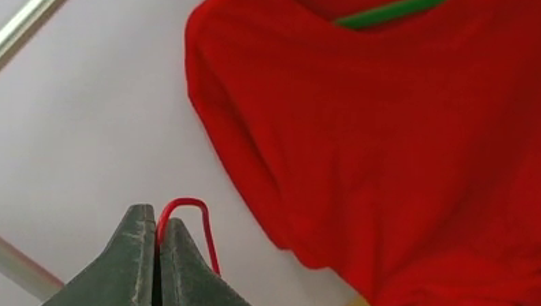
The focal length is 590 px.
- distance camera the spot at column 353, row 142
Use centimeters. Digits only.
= 58.8
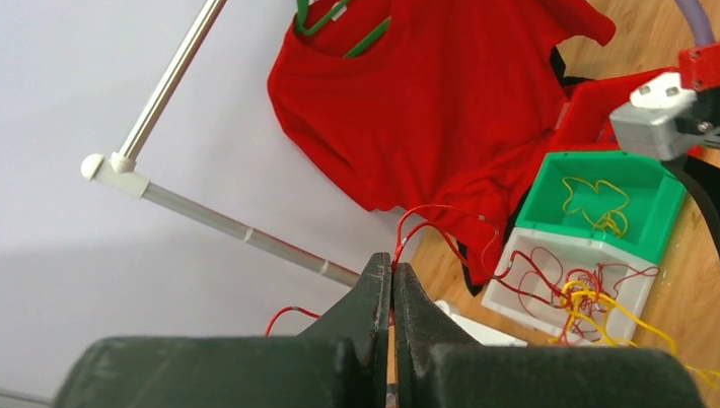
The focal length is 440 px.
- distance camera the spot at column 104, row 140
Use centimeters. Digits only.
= 67.2
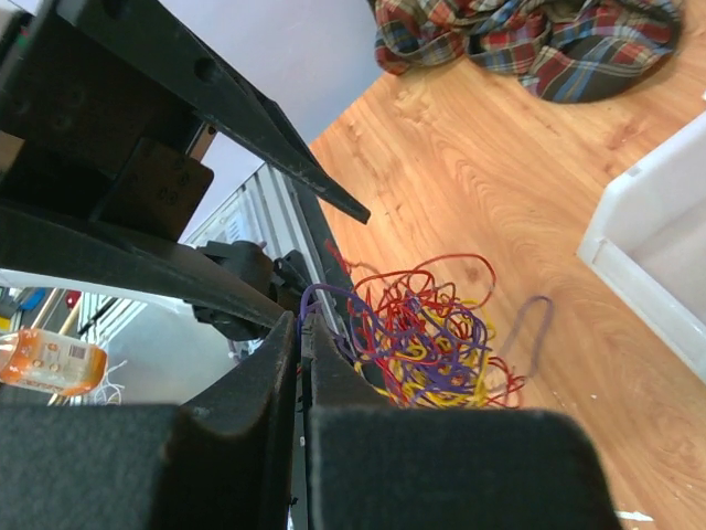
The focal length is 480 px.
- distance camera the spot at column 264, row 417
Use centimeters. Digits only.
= 6.9
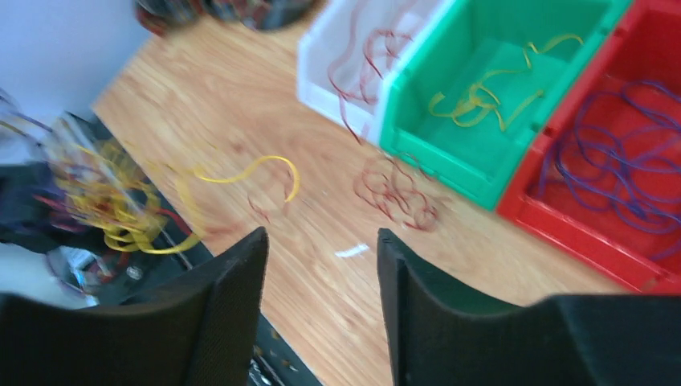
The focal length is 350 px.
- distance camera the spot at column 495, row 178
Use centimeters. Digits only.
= 26.5
